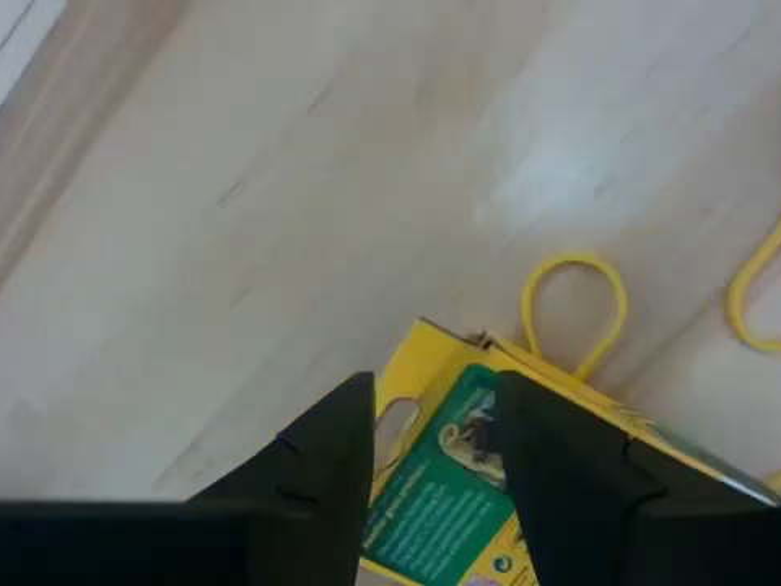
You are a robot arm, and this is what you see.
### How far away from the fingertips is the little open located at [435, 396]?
Something like 0.9 centimetres.

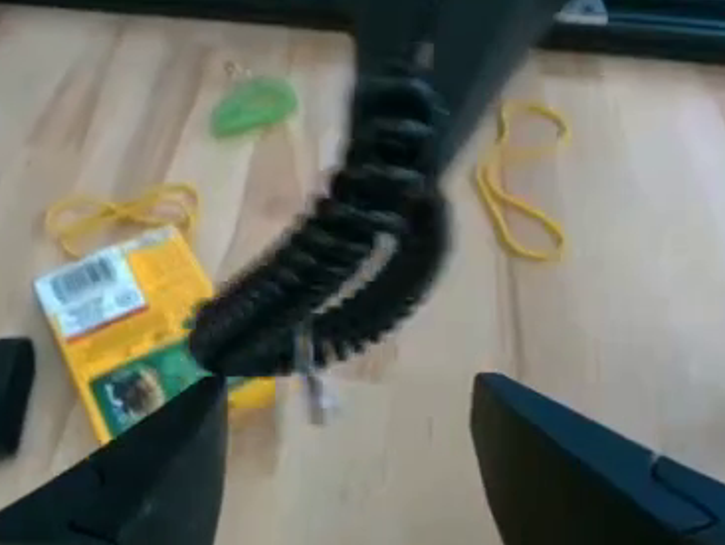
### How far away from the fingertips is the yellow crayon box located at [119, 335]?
Something like 19.0 centimetres.

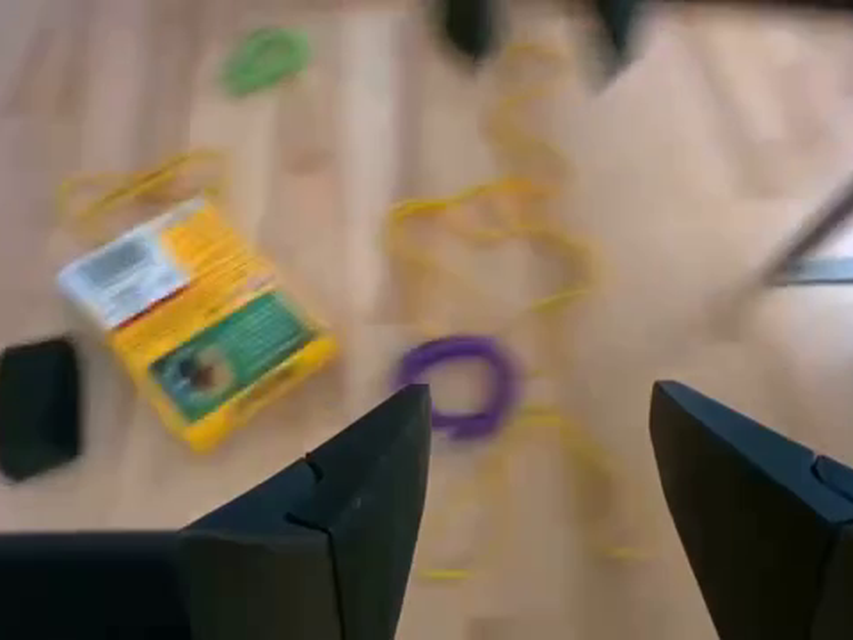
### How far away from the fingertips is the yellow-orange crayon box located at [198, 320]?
Something like 19.4 centimetres.

